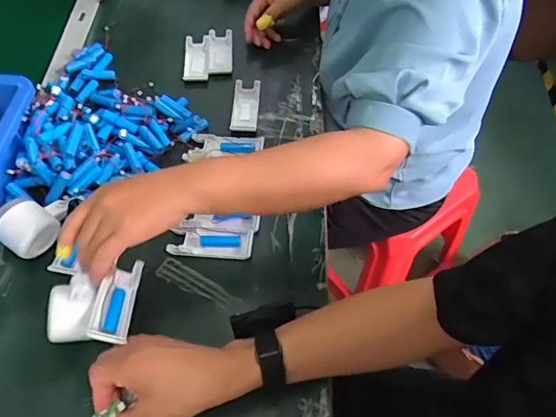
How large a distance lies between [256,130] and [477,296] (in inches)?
16.27

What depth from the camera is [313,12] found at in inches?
34.26

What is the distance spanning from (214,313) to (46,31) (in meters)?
1.072

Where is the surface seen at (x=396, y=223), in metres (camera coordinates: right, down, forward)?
(0.224, 0.028, 0.859)

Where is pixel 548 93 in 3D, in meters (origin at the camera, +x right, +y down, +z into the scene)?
(1.158, -0.494, 1.918)

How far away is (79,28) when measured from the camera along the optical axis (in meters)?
0.836

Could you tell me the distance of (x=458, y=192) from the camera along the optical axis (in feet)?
3.305

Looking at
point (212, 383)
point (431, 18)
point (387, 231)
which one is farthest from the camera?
point (387, 231)

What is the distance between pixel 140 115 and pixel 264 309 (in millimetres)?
356

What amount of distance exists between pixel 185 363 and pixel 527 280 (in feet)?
1.005

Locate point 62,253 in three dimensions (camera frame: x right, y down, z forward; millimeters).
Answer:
(-218, 46, 476)

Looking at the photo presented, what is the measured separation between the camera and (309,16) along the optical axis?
0.867m

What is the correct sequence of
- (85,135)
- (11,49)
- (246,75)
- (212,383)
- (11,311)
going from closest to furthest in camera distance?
(212,383) < (11,311) < (85,135) < (246,75) < (11,49)

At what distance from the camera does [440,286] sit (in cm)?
43.2

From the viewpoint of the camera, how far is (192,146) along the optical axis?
26.63 inches

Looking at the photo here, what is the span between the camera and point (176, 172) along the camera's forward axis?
1.490 feet

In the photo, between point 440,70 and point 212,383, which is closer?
point 212,383

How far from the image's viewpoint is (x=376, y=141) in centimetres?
47.8

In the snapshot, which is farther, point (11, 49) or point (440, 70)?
point (11, 49)

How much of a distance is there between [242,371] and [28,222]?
0.328 meters

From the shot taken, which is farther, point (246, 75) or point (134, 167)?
point (246, 75)

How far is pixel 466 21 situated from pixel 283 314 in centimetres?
36.6

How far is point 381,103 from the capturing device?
47.7 cm
